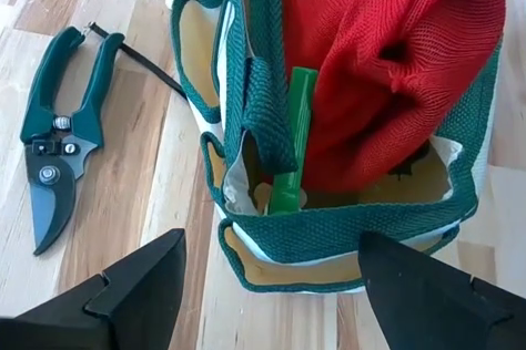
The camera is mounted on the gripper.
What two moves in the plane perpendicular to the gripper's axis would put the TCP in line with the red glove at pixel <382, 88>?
Right by 4.2 centimeters, then up by 4.5 centimeters

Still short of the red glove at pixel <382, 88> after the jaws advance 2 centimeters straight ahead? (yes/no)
Yes

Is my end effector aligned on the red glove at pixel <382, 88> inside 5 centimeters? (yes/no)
No

